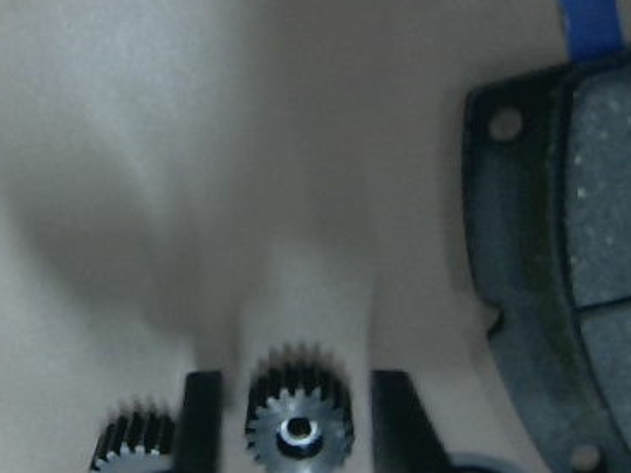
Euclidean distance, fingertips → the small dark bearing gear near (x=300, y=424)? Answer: Around 4 mm.
